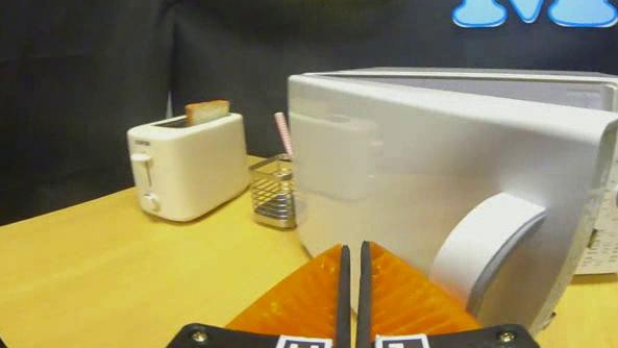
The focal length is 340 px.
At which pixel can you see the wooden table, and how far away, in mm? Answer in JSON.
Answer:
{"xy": [100, 287], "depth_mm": 352}

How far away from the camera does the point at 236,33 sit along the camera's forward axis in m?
0.839

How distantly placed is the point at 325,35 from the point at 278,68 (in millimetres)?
157

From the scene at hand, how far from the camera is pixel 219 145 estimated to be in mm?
580

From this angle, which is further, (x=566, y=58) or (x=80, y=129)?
(x=80, y=129)

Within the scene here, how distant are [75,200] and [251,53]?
0.705 m

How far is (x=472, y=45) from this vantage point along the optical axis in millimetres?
561

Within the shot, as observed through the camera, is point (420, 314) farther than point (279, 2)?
No

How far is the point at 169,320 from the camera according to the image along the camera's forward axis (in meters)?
0.312

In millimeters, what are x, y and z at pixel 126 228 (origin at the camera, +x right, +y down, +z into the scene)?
(-306, 118, 512)

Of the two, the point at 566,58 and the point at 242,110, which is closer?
the point at 566,58

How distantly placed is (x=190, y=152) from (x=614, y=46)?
0.788 m

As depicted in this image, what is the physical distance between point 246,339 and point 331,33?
754mm

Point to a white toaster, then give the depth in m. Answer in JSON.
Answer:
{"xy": [188, 171], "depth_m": 0.516}

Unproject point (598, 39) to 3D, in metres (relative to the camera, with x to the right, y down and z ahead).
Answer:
(0.533, -0.261, 0.412)

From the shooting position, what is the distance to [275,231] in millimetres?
502

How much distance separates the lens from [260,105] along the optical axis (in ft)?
2.864

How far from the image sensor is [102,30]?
75.6 centimetres

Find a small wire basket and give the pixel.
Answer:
[274, 195]

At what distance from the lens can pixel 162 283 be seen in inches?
14.84
